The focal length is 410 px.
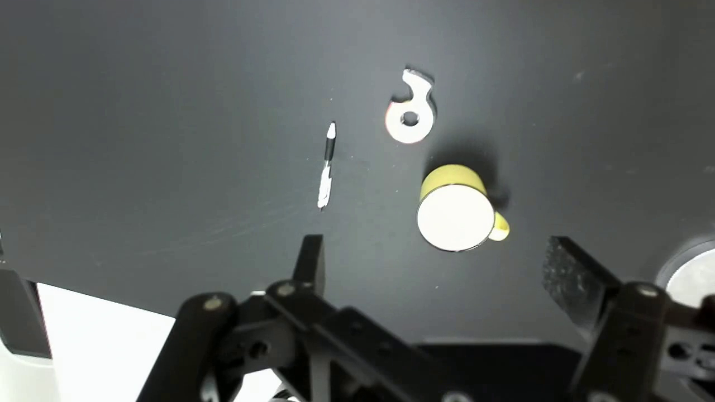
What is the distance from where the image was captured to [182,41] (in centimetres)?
54.7

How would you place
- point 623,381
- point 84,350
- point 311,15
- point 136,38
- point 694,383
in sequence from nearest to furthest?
1. point 623,381
2. point 694,383
3. point 311,15
4. point 136,38
5. point 84,350

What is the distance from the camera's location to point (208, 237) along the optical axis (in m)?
0.689

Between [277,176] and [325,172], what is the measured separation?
0.076 meters

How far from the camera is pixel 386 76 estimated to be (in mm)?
526

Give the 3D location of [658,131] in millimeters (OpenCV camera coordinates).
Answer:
(368, -89, 505)

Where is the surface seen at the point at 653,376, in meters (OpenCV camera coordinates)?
(0.056, 0.033, 0.078)

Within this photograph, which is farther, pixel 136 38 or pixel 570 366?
pixel 136 38

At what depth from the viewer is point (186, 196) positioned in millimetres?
658

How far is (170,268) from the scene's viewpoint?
28.95 inches

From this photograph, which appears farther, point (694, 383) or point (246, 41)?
point (246, 41)

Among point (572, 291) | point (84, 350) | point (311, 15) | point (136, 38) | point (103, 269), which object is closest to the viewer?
point (572, 291)

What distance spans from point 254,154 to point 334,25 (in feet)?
0.708

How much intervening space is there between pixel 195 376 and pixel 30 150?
779mm

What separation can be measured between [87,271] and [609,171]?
88.7cm

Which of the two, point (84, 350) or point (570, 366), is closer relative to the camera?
point (570, 366)

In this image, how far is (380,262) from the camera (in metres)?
0.656

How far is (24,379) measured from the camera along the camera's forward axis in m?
2.014

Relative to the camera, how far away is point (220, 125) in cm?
59.4

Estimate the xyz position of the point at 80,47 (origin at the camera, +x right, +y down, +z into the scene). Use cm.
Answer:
(-39.1, -21.8, 57.4)

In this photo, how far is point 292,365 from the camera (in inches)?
4.55

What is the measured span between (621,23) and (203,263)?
69.5 centimetres

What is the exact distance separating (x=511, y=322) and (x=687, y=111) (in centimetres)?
38.2
